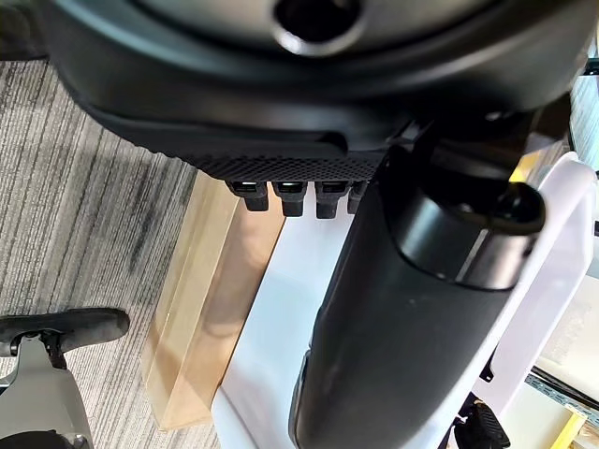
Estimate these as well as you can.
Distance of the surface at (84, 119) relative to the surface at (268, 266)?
My estimate is 343 millimeters.
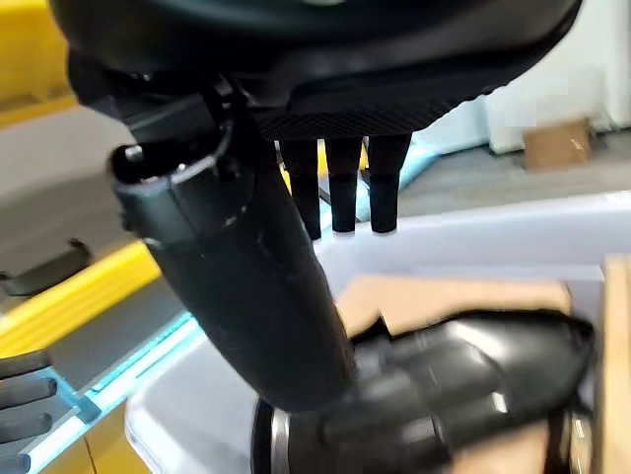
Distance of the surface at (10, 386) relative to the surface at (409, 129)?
My estimate is 319 millimeters.
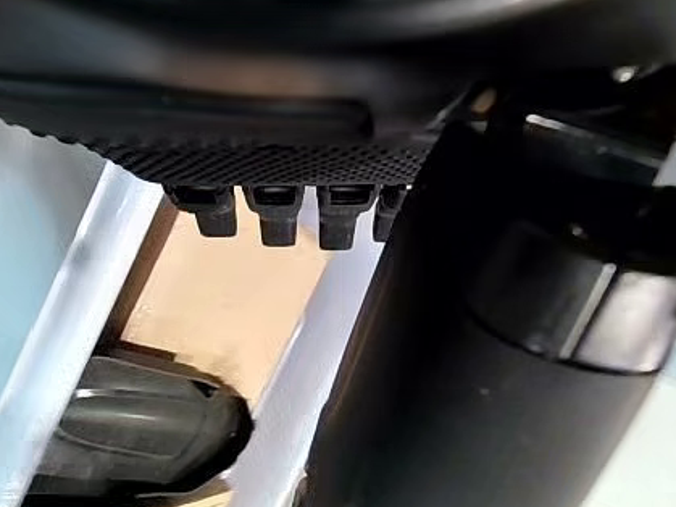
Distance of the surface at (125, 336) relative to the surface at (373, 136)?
My estimate is 380 millimeters.
